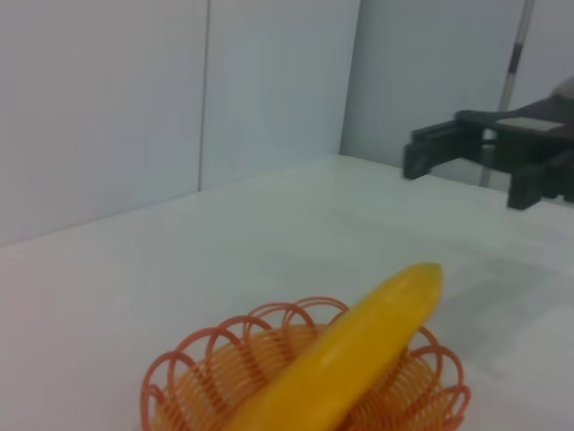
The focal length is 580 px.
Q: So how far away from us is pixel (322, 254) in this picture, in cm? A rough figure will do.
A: Roughly 58 centimeters from the viewpoint.
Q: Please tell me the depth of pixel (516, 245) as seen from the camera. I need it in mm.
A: It's 668 millimeters away.
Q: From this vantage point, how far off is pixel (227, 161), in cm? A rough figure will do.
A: Maybe 77 centimeters.
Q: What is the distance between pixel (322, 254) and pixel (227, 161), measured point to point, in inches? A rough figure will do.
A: The distance is about 10 inches.
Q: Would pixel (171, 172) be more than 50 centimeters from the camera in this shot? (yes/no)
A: Yes.
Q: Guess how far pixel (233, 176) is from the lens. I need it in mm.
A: 786 millimeters.
